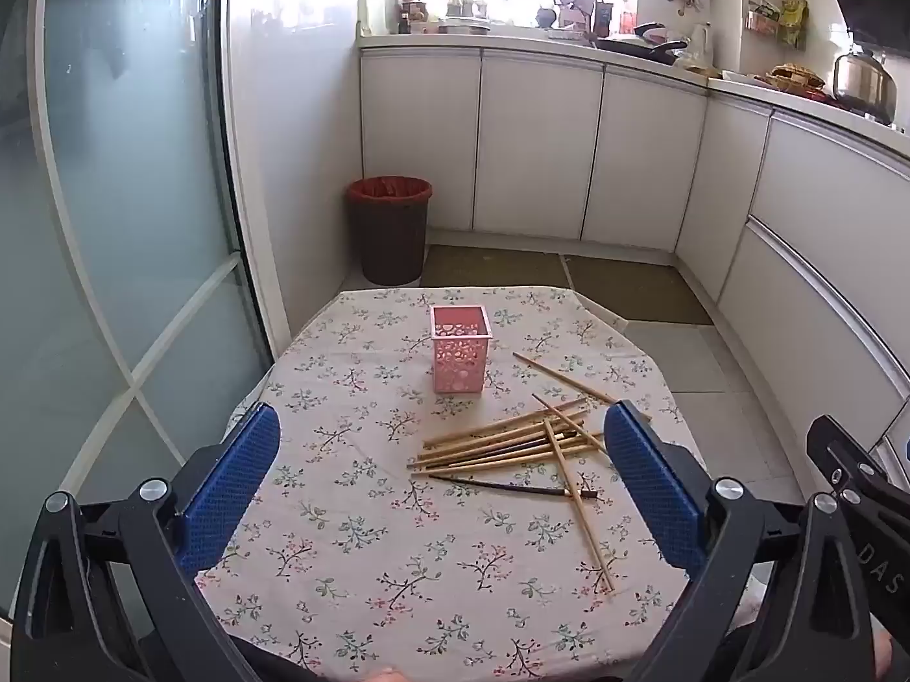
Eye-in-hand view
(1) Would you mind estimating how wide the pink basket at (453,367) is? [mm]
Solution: 70 mm
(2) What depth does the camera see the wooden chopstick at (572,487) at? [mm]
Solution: 404 mm
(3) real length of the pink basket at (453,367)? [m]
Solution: 0.120 m
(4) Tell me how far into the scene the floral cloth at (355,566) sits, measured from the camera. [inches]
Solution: 13.0 in
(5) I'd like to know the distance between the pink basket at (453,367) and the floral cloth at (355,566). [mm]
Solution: 281 mm
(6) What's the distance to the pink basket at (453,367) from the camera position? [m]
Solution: 0.523 m
